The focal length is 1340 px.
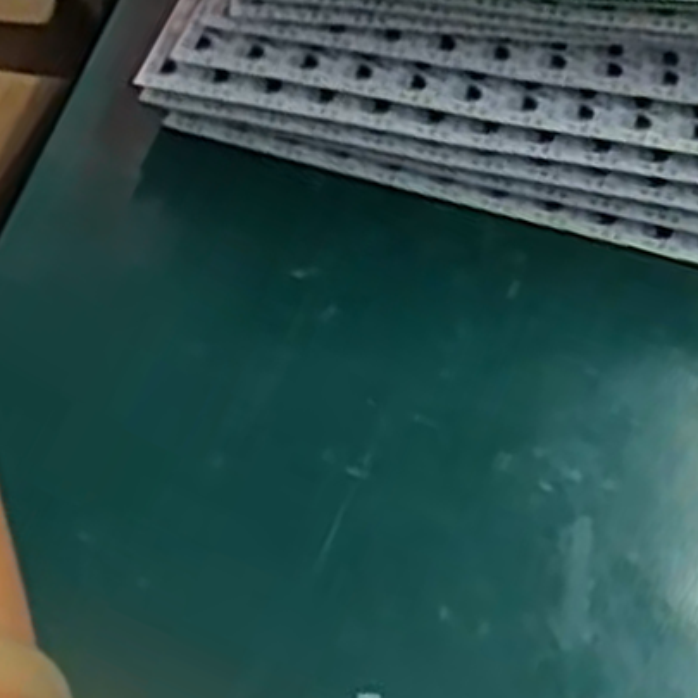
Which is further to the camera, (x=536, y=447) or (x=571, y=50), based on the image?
(x=571, y=50)

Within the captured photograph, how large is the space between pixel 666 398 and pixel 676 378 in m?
0.011

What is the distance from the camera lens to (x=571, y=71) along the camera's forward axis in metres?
0.426

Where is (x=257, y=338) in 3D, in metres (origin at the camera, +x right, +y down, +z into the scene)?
(-0.027, -0.003, 0.399)

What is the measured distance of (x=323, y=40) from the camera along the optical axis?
42.7 centimetres

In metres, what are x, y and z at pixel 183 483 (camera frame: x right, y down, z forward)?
(-0.044, 0.035, 0.358)

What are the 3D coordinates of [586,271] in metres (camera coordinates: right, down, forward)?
(0.075, -0.025, 0.426)

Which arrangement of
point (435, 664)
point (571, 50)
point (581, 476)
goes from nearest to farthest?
1. point (435, 664)
2. point (581, 476)
3. point (571, 50)

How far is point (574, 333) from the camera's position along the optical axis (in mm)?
405

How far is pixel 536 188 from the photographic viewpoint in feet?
1.415

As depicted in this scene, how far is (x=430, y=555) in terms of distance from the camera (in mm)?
348

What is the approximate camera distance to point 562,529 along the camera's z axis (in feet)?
1.160

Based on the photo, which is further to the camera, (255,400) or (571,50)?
(571,50)

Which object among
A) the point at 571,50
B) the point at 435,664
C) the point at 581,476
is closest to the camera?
the point at 435,664

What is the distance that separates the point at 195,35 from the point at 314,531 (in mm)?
178

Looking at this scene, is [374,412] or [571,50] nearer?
[374,412]

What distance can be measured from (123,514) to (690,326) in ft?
0.591

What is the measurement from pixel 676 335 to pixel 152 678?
187 mm

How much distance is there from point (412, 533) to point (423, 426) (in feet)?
0.113

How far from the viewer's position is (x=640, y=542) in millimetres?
353

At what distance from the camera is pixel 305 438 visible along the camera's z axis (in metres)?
0.371

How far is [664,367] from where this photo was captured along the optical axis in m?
0.396

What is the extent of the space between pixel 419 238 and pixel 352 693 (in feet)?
0.521
